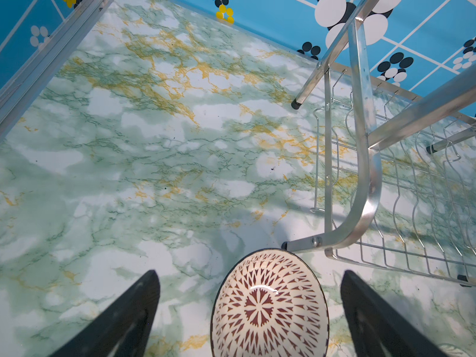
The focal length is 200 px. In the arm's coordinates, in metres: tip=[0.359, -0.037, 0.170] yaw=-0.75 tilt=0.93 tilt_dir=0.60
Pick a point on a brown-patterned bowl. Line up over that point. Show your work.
Brown-patterned bowl: at (269, 317)
Where the gripper would land: (207, 272)
Offset right in the image ≈ 0.069 m
Offset up in the image ≈ -0.042 m
Image right, in the arm's axes = (cos(yaw), sin(yaw)) = (cos(-0.75), sin(-0.75)) = (0.732, -0.682)
Image up, in the arm's axes = (-sin(yaw), cos(yaw)) = (0.682, 0.732)
Move = offset right × image right + offset up × image up = 0.069 × (0.732, -0.682) + (-0.042) × (0.682, 0.732) = (0.022, -0.078) m
Goal = tip + move = (0.359, -0.037) + (0.022, -0.078) = (0.381, -0.115) m
Distance to move = √(0.022² + (-0.078)²) = 0.081 m
Lined up to begin with (within 0.02 m)? 0.081 ≥ 0.02, so no
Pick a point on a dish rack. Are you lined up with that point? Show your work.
Dish rack: at (418, 242)
Where the gripper would land: (207, 272)
Offset right in the image ≈ 0.341 m
Offset up in the image ≈ 0.039 m
Image right, in the arm's axes = (cos(yaw), sin(yaw)) = (cos(-0.75), sin(-0.75)) = (0.732, -0.682)
Image up, in the arm's axes = (-sin(yaw), cos(yaw)) = (0.682, 0.732)
Move = offset right × image right + offset up × image up = 0.341 × (0.732, -0.682) + 0.039 × (0.682, 0.732) = (0.276, -0.204) m
Goal = tip + move = (0.359, -0.037) + (0.276, -0.204) = (0.635, -0.241) m
Distance to move = √(0.276² + (-0.204)²) = 0.343 m
Lined up (within 0.02 m)? 0.343 ≥ 0.02, so no
